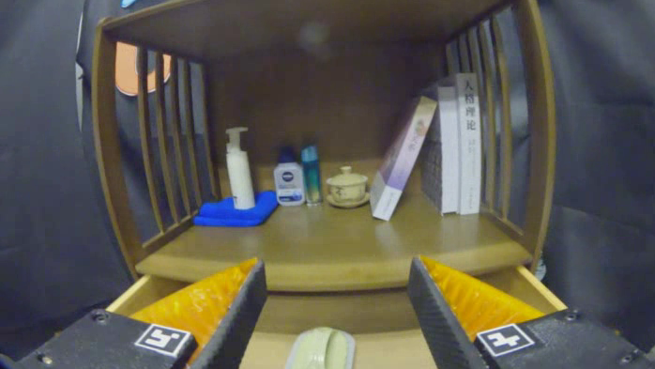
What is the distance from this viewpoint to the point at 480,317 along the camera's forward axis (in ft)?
0.289

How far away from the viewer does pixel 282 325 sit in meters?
0.378

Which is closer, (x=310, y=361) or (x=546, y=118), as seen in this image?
(x=546, y=118)

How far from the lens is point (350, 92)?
0.595 meters

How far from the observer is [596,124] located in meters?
0.562

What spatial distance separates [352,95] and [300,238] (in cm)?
34.8

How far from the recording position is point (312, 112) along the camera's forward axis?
2.009 ft

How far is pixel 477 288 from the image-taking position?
0.106 metres

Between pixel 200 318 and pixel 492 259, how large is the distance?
1.131ft

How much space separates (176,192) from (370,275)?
1.259 ft

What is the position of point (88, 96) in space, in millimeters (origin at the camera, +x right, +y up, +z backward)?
(-981, 357, -880)

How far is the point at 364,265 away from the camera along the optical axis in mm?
366

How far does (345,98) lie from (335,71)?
6.8 centimetres

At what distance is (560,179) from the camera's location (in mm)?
746

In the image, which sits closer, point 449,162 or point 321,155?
point 449,162

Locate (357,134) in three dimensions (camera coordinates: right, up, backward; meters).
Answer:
(0.064, 0.118, -0.621)

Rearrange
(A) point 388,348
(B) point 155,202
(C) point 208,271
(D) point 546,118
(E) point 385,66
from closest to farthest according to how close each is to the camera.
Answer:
(D) point 546,118, (A) point 388,348, (C) point 208,271, (B) point 155,202, (E) point 385,66
